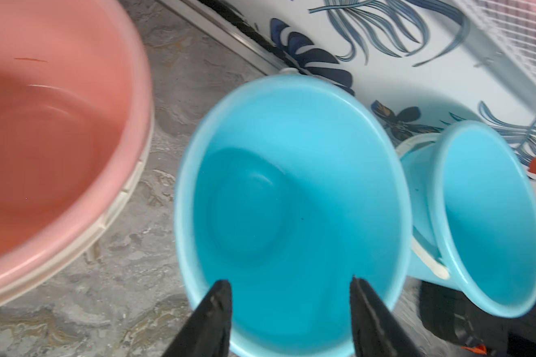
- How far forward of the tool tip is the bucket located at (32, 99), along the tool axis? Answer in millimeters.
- 214 mm
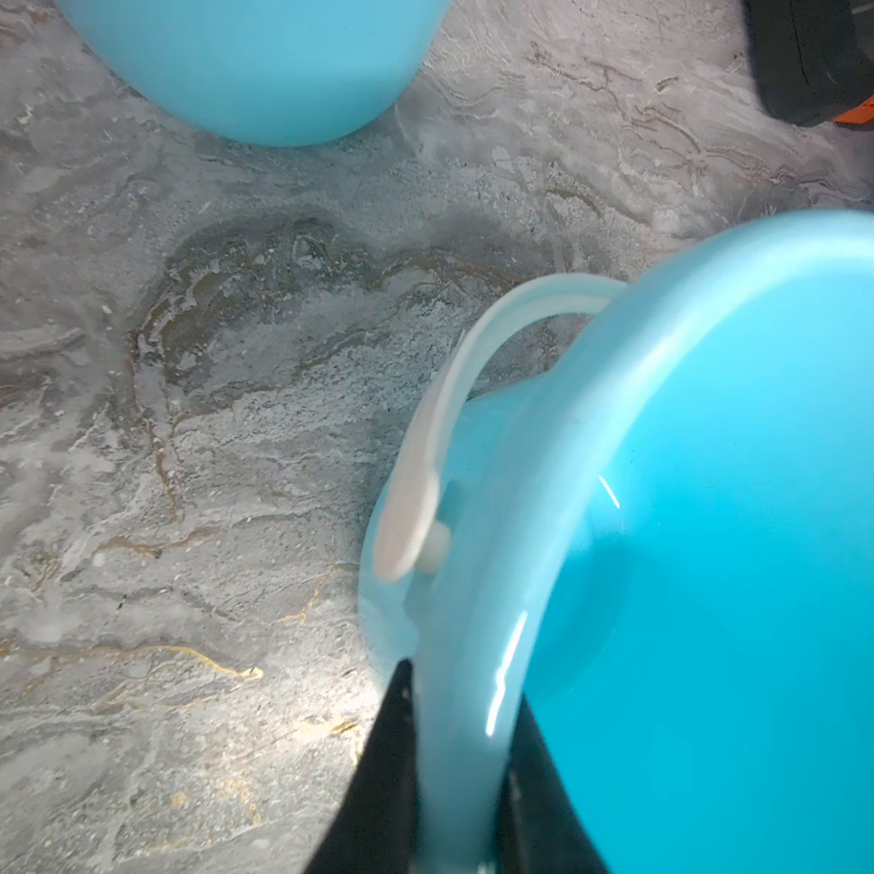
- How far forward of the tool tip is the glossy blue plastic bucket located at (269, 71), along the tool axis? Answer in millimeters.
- 139 mm
